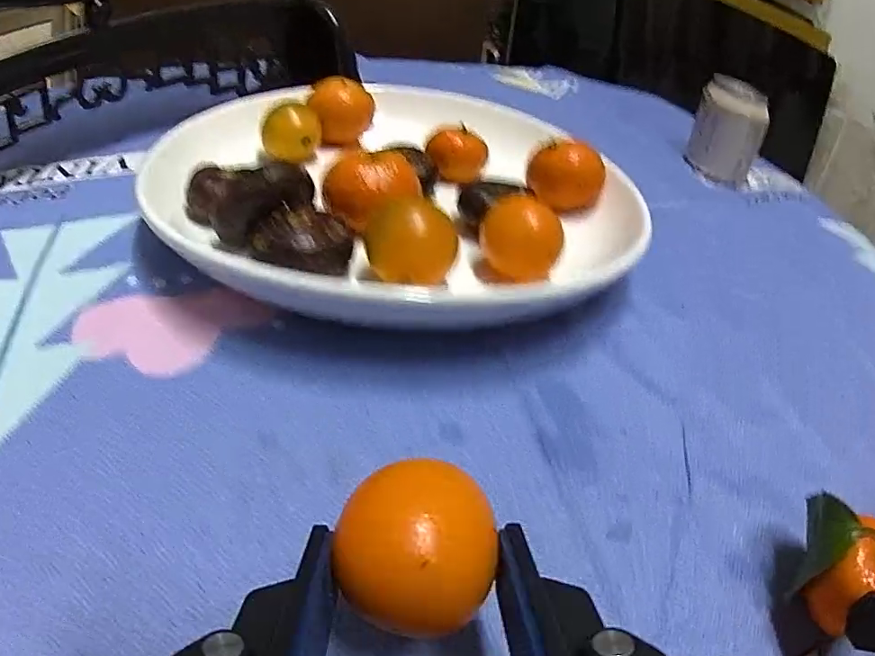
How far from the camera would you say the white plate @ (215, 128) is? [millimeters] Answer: about 279 millimetres
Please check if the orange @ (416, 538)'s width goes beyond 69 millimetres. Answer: no
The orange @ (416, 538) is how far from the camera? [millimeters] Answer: about 103 millimetres
